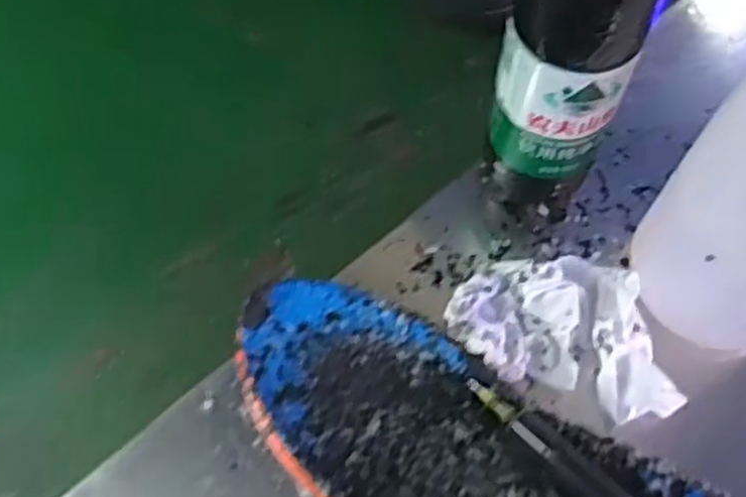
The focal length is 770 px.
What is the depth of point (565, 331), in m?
0.396
